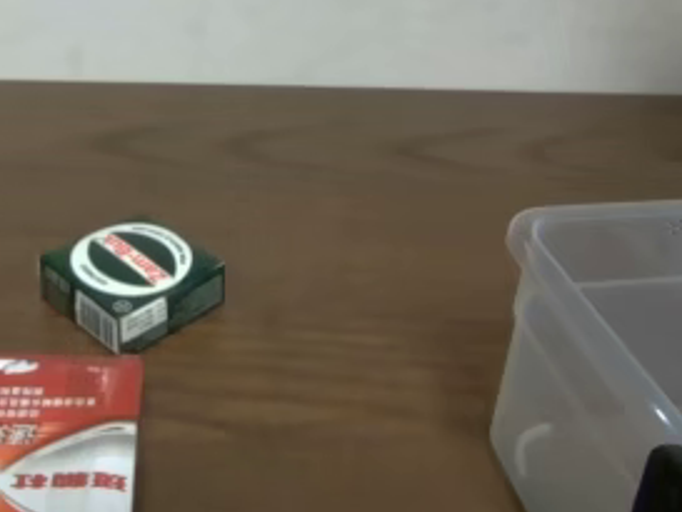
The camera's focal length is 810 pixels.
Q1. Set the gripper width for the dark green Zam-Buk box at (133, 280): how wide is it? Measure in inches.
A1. 2.8 inches wide.

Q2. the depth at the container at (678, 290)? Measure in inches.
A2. Its depth is about 12.4 inches.

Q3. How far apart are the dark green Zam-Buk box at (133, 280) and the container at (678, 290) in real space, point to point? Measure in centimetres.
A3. About 22.4 centimetres, straight-line.

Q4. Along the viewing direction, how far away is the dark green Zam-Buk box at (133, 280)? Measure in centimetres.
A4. 36.3 centimetres or so.

